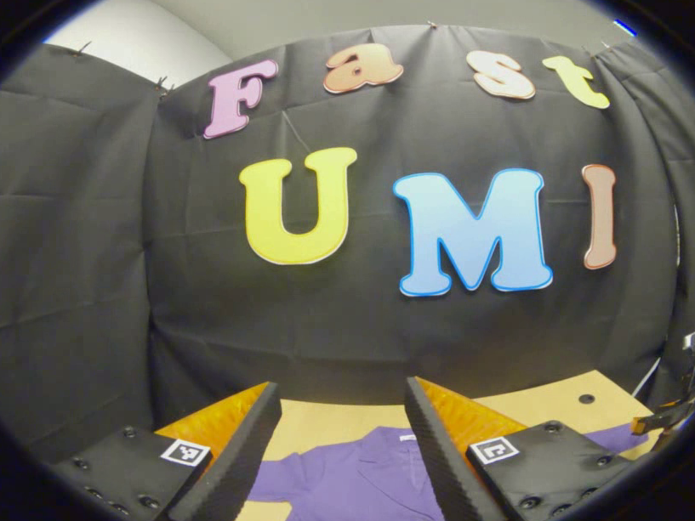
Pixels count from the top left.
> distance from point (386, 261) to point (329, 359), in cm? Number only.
36.5
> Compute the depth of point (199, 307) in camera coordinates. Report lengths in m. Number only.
0.857
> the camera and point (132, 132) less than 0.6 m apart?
No
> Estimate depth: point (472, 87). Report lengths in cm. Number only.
62.1
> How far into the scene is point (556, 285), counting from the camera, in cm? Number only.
60.0
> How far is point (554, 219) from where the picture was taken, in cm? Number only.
59.5
